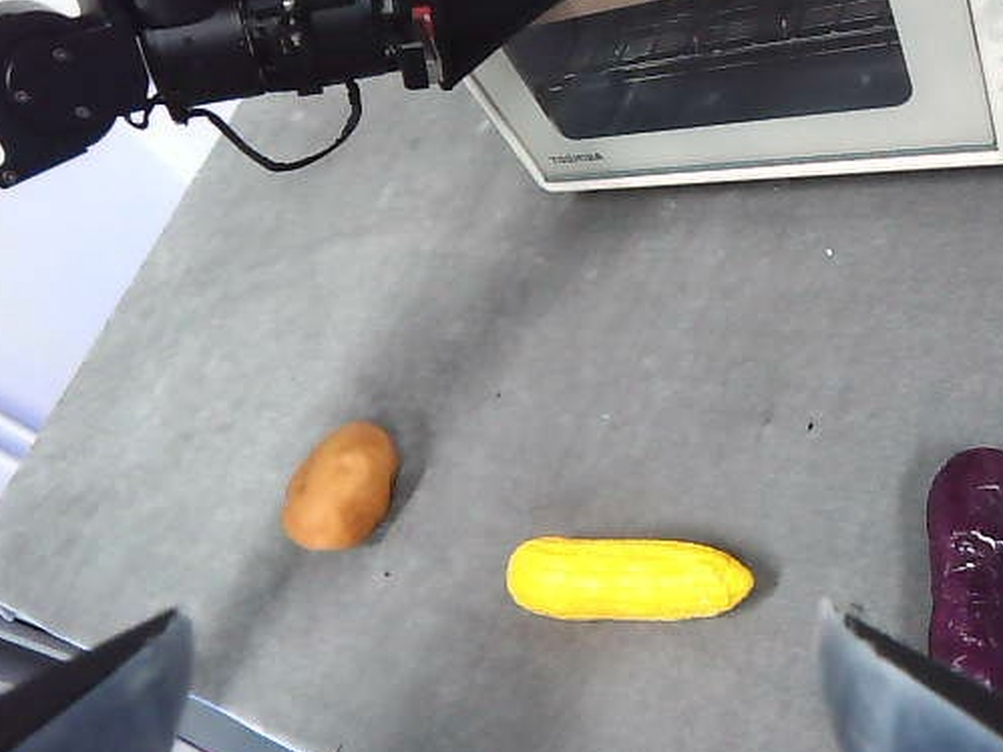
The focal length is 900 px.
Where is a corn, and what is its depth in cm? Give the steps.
Location: (555, 578)
Endpoints: (507, 576), (752, 582)
Size in the image = sqrt((752 - 507)**2 + (582 - 576)**2) = 245 px
Physical size ~ 12.9 cm
Distance from the camera = focal length * physical size / size in the image = 900 * 12.9 / 245 = 47.4 cm
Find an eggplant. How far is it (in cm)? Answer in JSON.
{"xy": [979, 509], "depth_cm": 38.0}
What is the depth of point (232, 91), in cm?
39.8
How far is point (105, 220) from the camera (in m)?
1.548
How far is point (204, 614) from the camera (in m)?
0.659
